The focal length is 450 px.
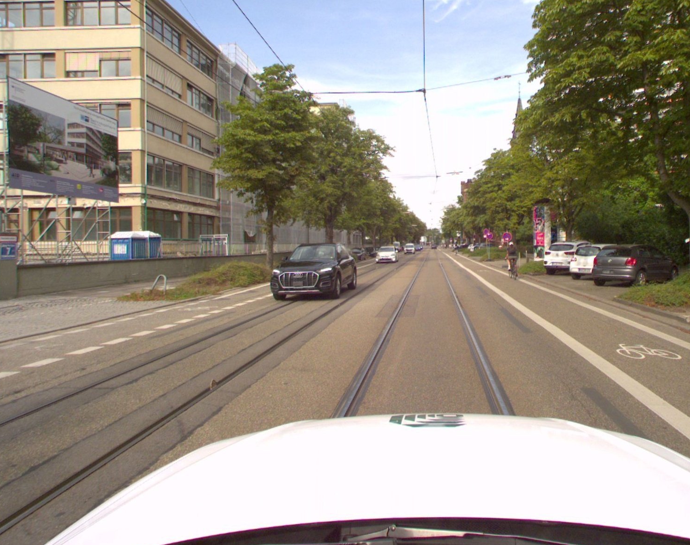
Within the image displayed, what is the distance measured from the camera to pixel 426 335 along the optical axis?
7534mm

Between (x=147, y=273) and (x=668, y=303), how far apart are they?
20.5 meters

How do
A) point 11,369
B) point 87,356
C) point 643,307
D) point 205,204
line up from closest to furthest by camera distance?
point 11,369 < point 87,356 < point 643,307 < point 205,204

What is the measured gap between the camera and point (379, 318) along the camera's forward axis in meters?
9.42

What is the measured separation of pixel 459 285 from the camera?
1625 cm

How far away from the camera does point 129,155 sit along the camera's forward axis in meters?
37.9

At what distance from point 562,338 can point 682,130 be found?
9.13 m

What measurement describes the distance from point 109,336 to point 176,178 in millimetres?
39684

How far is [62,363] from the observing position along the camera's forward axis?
276 inches

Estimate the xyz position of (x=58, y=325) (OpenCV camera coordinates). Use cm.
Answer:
(-614, 110, 1131)

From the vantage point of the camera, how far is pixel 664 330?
23.8ft

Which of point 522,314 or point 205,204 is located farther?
point 205,204

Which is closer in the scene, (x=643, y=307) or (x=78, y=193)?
(x=643, y=307)

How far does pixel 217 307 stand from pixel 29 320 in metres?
4.03

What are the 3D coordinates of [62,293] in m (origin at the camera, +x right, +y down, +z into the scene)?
(-9.24, 0.64, 17.12)

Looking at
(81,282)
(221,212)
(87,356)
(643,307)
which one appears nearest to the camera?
(87,356)

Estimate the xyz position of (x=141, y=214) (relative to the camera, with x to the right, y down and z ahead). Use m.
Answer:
(-14.81, -4.43, 36.84)

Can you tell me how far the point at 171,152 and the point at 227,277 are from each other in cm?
2445

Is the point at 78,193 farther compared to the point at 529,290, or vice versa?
the point at 78,193

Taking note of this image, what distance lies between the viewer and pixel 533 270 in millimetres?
21494

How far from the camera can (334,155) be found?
3505 centimetres

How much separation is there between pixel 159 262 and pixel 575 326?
19702 mm

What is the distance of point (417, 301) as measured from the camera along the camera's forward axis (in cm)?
1203
